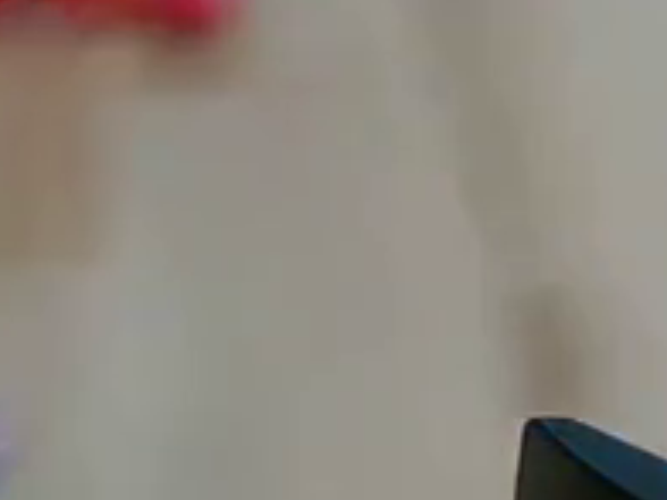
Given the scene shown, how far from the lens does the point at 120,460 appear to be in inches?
9.60

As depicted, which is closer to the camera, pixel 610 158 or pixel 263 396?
pixel 263 396

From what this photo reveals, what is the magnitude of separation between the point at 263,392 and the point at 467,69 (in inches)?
4.40

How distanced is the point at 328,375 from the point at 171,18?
0.106 m

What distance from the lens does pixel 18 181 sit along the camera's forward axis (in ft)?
0.898

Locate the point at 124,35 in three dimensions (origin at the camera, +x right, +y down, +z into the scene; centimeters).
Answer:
(-5.8, -5.9, 30.0)

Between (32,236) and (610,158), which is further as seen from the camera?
(610,158)

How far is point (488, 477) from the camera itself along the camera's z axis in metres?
0.256

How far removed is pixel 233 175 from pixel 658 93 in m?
0.120

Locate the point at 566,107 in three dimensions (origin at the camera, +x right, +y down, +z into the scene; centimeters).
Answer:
(6.1, -3.8, 31.0)

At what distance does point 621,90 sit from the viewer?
31.6cm

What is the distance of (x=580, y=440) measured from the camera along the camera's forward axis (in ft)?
0.343

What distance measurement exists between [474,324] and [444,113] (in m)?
0.062

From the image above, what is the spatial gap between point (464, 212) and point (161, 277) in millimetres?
79

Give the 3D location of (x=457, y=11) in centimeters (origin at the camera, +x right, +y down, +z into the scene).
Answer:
(3.3, -6.6, 32.1)

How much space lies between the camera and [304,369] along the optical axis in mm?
262

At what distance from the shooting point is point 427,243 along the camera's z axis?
0.929 ft

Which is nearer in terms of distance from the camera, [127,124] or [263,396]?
[263,396]

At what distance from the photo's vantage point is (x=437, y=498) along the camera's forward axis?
252 millimetres

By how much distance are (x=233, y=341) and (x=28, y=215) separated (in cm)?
6.1

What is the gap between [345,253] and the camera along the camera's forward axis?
278 mm
